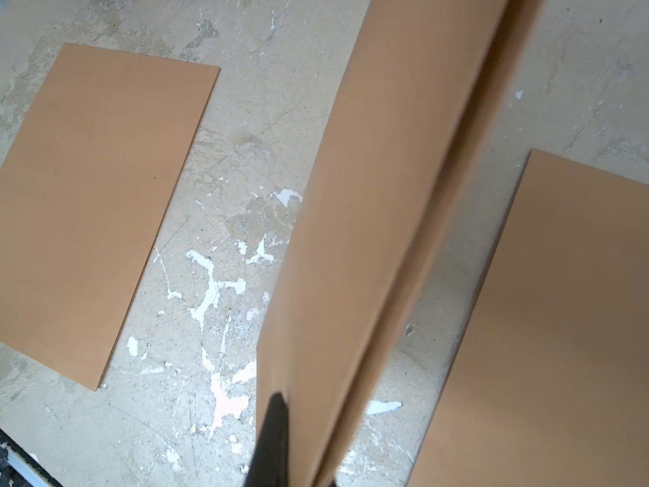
Input: Of the spot at (631, 401) and the spot at (595, 0), which sits deeper in the scene?
Options: the spot at (631, 401) | the spot at (595, 0)
Output: the spot at (595, 0)
Input: Of the spot at (136, 467) and the spot at (40, 149), which sits deeper in the scene?
Options: the spot at (40, 149) | the spot at (136, 467)
Output: the spot at (40, 149)
Input: Checking: how far is the spot at (76, 351) from my camera right now?
Options: 31.4 cm | 48.2 cm
Output: 31.4 cm
Input: From where this photo was taken, how far away is the spot at (258, 210)?
Options: 17.2 cm | 32.8 cm
Output: 32.8 cm
